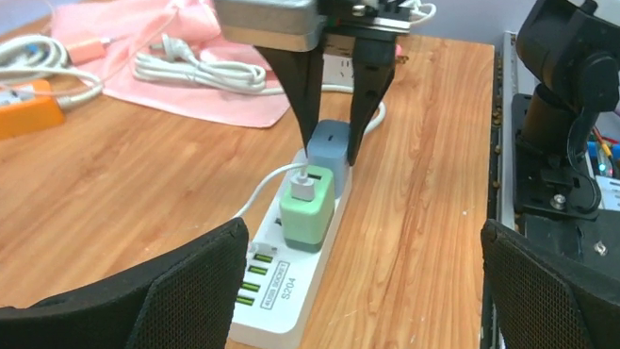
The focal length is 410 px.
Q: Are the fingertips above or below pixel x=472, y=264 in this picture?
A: above
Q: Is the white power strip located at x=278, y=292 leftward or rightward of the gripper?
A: left
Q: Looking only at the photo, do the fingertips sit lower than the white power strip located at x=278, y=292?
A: no
